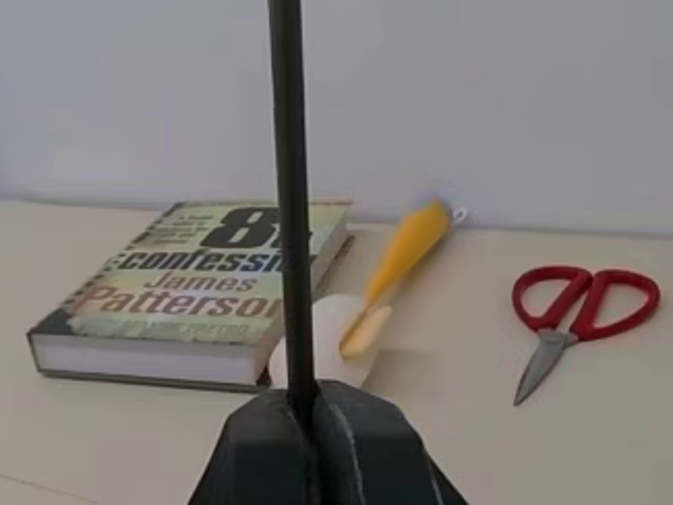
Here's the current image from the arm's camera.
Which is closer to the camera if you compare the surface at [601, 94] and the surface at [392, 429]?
the surface at [392, 429]
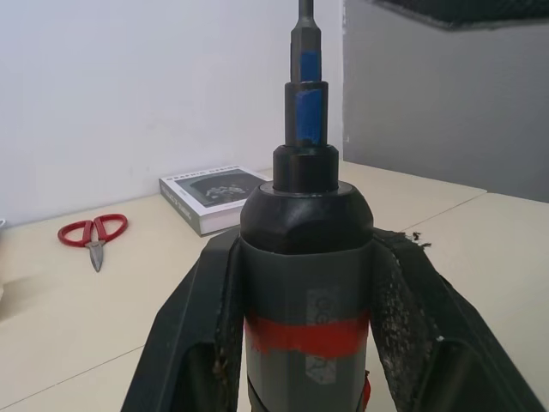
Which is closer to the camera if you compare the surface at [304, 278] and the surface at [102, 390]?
the surface at [304, 278]
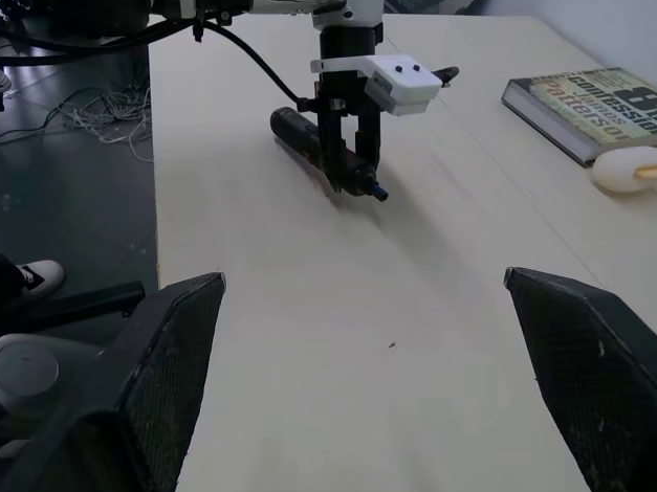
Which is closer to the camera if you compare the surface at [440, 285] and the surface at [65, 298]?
the surface at [440, 285]
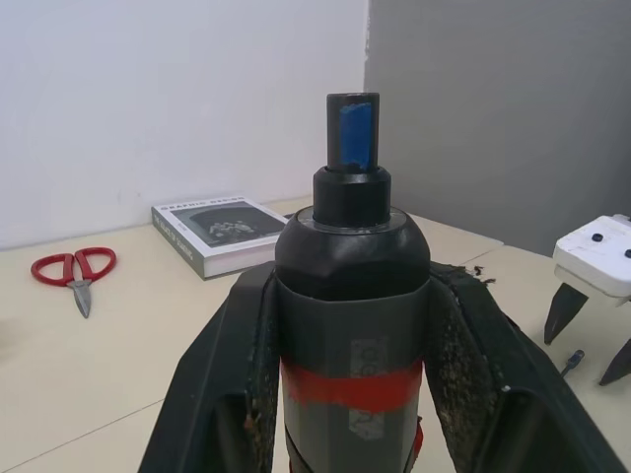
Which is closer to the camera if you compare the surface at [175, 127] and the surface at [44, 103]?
the surface at [44, 103]
